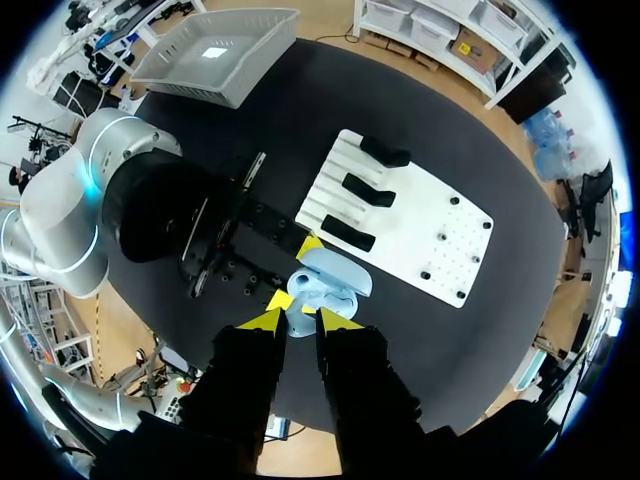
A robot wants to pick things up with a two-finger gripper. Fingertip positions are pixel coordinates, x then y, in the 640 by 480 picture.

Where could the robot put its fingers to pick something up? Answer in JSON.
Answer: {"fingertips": [[338, 248], [353, 218]]}

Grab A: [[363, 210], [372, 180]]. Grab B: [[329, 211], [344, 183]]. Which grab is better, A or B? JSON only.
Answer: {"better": "A", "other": "finger_hits_object"}

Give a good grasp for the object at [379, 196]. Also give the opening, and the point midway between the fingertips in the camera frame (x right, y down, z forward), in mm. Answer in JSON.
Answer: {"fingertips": [[358, 207], [371, 179]], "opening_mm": 43, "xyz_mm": [75, -52, 266]}

